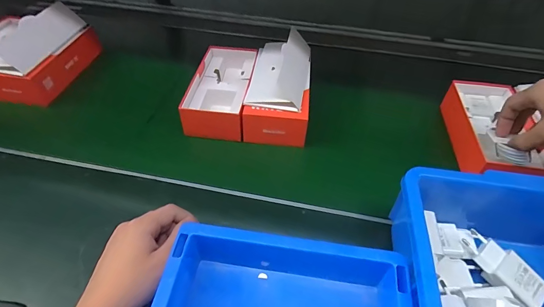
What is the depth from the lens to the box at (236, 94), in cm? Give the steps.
Edge pixels: (178, 106), (309, 106)
Physical size parallel to the image plane: about 21.0 cm
Size in pixels = 309 - 178 = 131 px
Focal length: about 320 px
Distance = focal length * physical size / size in pixels = 320 * 21.0 / 131 = 51.3 cm
